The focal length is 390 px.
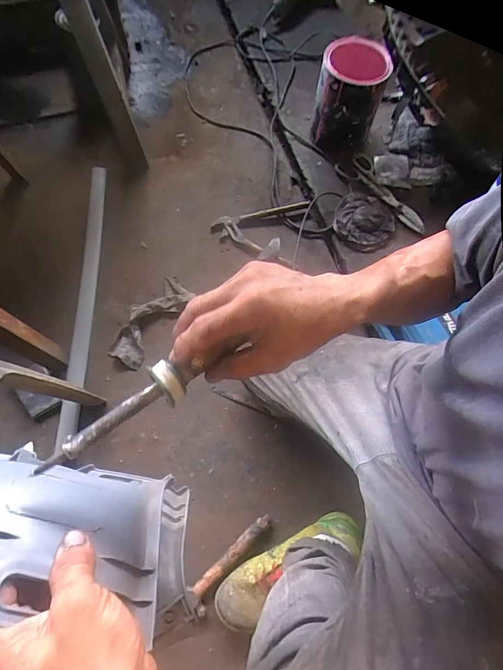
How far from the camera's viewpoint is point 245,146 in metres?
1.05

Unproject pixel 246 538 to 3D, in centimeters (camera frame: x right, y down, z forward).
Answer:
(-0.8, 36.2, 69.1)

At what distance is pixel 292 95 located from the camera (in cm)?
107.8

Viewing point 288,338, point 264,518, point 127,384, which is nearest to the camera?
point 288,338

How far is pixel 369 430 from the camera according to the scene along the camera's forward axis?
1.683ft

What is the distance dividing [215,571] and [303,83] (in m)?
1.21

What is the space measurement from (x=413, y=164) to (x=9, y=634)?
1.12 m

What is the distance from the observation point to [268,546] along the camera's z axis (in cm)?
69.2

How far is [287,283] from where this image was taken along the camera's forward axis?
27.8 cm

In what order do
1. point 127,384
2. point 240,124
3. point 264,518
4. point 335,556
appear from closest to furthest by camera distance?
point 335,556 < point 264,518 < point 127,384 < point 240,124

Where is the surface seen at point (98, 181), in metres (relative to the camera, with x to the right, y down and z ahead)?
(-0.390, -0.392, 0.989)

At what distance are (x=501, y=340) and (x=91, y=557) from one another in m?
0.32

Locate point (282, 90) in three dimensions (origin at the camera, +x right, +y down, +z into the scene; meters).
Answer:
(0.088, -0.680, 1.080)

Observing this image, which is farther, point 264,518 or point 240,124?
point 240,124

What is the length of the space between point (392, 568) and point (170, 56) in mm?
1386

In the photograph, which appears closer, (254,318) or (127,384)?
(254,318)

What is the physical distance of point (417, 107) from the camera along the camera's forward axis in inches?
34.04

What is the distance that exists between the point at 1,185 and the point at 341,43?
0.88 metres

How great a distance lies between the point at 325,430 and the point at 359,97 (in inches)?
30.03

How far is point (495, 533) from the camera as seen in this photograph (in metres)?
0.29

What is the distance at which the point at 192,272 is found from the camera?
35.80 inches

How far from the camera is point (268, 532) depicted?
701 mm
